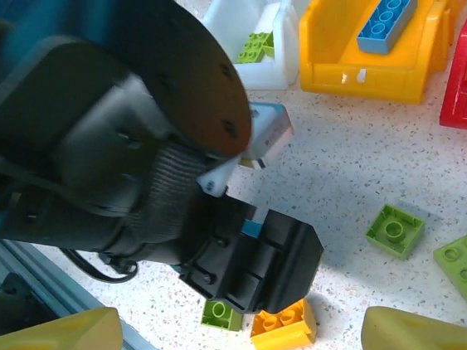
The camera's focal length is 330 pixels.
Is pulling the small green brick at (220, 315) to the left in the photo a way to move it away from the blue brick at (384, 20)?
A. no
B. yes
B
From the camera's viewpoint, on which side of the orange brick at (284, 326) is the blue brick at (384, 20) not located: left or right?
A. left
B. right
A
